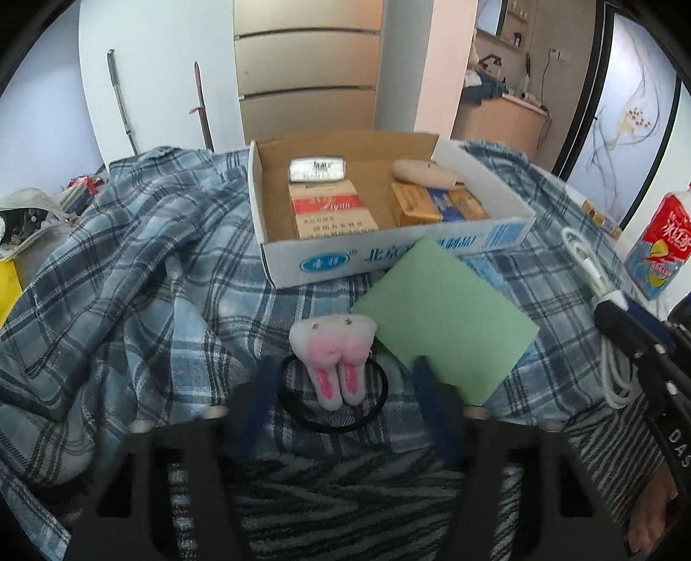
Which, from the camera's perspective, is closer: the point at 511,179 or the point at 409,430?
the point at 409,430

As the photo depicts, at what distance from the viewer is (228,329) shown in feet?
0.485

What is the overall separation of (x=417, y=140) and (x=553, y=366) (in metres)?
0.300

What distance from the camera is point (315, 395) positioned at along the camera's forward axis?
0.127m

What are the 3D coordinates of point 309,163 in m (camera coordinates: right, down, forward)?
(-0.031, -0.109, 0.206)

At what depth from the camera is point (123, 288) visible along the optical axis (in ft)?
0.452

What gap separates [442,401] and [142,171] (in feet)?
1.205

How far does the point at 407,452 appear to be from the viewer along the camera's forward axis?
104mm

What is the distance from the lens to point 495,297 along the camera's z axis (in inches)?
5.36

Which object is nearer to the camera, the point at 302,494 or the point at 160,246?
the point at 302,494

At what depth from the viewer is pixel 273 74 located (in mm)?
672

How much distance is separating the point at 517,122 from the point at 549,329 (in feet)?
5.382

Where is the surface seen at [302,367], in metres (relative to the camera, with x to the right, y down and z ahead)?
(-0.023, 0.041, 0.137)

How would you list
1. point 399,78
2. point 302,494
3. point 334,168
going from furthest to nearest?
point 399,78, point 334,168, point 302,494

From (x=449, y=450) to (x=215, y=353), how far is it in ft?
0.393

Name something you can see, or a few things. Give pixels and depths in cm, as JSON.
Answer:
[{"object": "striped cloth", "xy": [346, 496], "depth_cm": 8.4}, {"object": "rumpled plaid shirt", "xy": [143, 259], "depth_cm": 15.2}]

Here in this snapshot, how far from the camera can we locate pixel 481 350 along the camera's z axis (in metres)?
0.130

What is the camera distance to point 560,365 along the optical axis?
0.484 feet
